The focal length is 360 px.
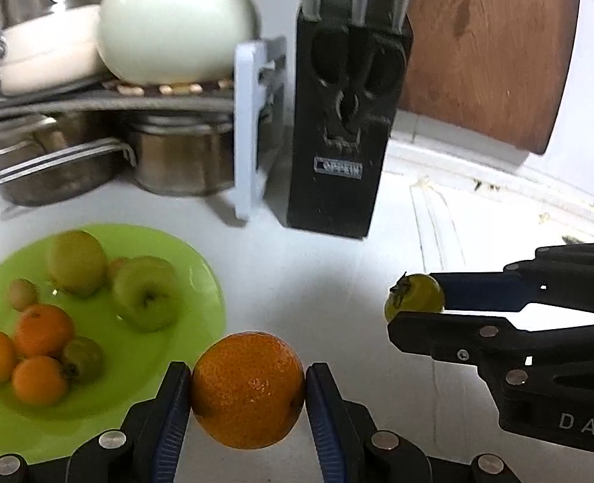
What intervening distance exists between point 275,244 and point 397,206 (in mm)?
172

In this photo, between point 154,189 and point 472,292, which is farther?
point 154,189

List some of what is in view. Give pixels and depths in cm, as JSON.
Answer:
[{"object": "dish rack", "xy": [110, 138], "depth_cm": 35.6}, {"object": "black knife block", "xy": [338, 126], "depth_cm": 30.1}, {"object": "white teapot", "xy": [176, 20], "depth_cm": 24.0}, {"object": "green plate", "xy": [187, 257], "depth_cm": 27.9}, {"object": "wooden cutting board", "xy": [489, 8], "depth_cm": 32.8}]

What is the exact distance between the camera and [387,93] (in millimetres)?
261

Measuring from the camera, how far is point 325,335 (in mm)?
256

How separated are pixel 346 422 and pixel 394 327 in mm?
71

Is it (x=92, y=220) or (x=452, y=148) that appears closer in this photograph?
(x=92, y=220)

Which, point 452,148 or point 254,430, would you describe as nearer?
point 254,430

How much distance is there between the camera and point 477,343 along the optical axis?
0.112m

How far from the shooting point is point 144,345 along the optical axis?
22.1cm

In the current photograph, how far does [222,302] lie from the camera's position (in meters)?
0.243

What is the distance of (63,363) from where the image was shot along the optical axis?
0.178 meters

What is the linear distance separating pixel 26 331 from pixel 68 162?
204mm

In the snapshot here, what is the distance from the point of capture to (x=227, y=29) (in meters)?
0.262

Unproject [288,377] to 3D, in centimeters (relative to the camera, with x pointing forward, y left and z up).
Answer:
(11.0, 0.2, -4.3)

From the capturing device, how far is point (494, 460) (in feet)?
0.212

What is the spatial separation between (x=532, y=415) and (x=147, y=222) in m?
0.351

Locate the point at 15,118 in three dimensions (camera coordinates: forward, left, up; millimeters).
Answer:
(284, 288, 141)
